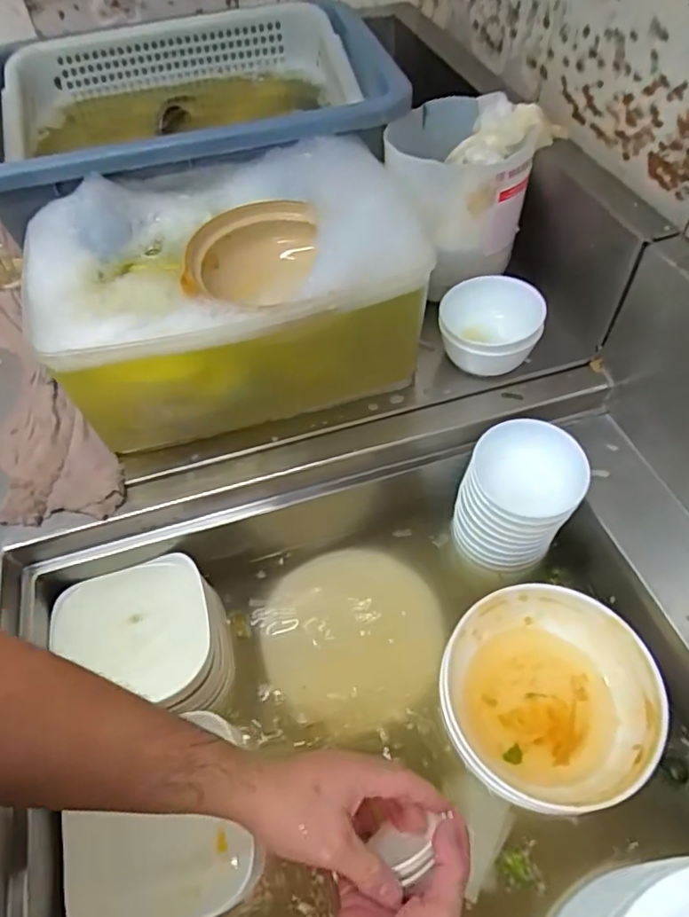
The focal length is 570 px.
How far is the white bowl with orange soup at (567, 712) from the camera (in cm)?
52.8
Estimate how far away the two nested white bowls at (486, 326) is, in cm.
61.6
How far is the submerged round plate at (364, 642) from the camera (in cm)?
58.9
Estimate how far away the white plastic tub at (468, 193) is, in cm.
64.3
